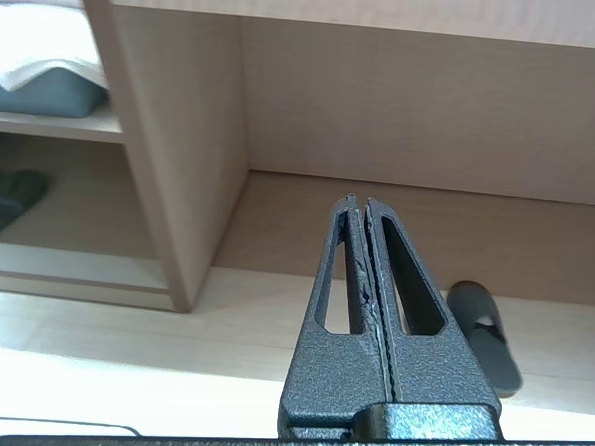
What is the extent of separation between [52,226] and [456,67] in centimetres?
102.6

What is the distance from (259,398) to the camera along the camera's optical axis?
74.1 cm

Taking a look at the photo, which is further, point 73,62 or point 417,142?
point 417,142

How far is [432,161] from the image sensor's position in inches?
44.47

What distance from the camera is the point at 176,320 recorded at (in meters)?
0.868

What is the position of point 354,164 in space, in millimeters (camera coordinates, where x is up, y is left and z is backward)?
(173, -171, -1178)

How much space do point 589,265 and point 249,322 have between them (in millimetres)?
857

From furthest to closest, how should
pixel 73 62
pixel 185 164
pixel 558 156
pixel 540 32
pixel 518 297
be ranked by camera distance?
pixel 558 156
pixel 518 297
pixel 185 164
pixel 73 62
pixel 540 32

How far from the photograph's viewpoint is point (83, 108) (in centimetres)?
62.3

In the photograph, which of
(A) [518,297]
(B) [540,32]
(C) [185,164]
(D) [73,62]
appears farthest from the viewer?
(A) [518,297]

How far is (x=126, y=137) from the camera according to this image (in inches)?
23.55

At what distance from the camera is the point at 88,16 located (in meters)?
0.492

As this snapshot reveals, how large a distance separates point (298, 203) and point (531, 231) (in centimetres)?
64.6

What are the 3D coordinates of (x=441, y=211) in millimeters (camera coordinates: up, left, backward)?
(34, -407, -1110)

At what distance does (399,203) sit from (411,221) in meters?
0.067

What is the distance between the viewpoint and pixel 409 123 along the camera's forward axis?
1066 millimetres

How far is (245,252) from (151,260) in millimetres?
220

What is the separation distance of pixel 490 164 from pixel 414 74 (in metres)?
0.350

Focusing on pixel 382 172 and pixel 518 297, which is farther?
pixel 382 172

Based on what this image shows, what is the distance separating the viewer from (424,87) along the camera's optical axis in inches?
39.23

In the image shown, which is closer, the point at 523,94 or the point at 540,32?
the point at 540,32

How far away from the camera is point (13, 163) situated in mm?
1141

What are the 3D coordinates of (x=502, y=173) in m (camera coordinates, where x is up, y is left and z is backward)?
(0.143, -0.592, -1.113)
